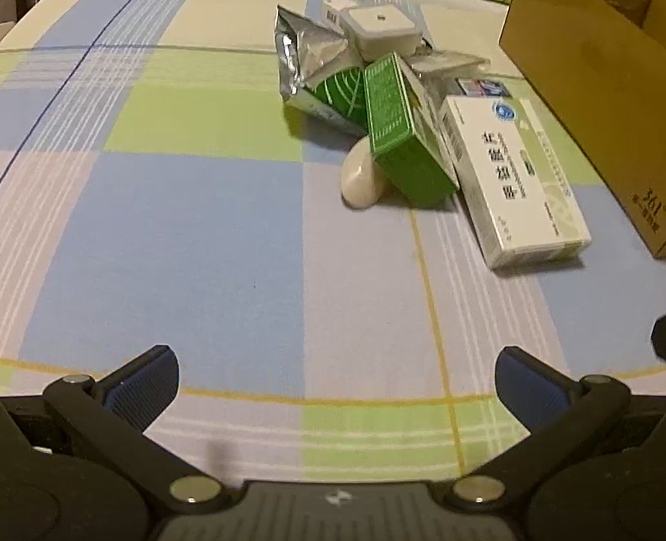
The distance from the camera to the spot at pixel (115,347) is 0.223 metres.
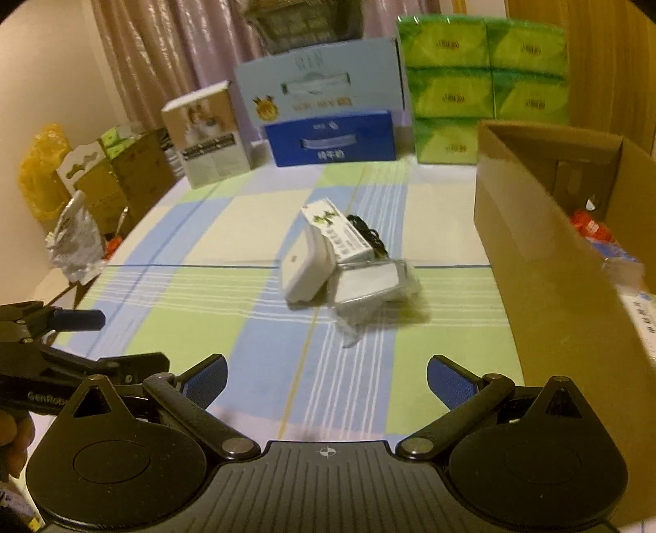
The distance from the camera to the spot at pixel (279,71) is 0.408 metres.
